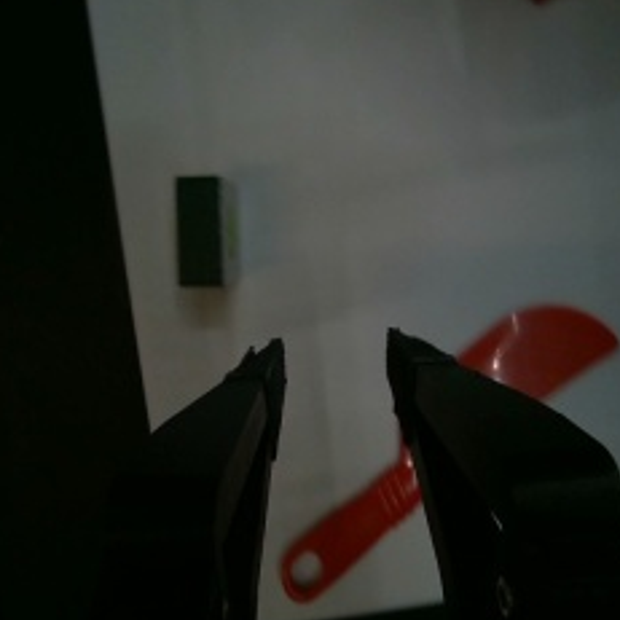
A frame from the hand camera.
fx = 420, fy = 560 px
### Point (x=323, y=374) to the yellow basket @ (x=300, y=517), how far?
I don't see the yellow basket anywhere in the frame.

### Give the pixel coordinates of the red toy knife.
(x=551, y=352)

